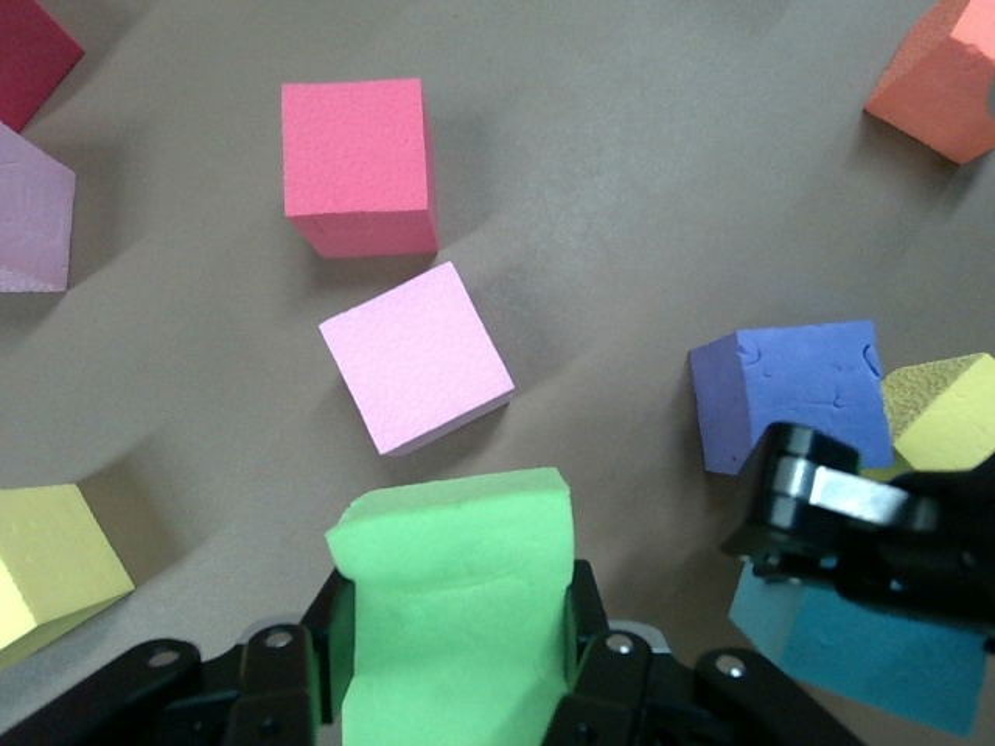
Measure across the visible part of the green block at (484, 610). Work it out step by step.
Actual size ~ 4.7 cm
Opposite edges: (356, 620), (562, 604)
Apparent size = sqrt((562 - 356)**2 + (620 - 604)**2) = 207 px
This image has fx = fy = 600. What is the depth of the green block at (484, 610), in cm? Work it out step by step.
Depth = focal length * actual size / apparent size = 600 * 4.7 / 207 = 13.6 cm
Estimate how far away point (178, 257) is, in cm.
30.8
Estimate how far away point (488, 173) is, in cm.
31.8
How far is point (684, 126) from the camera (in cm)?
32.3
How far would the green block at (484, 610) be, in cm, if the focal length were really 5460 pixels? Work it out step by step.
Depth = focal length * actual size / apparent size = 5460 * 4.7 / 207 = 124.0 cm
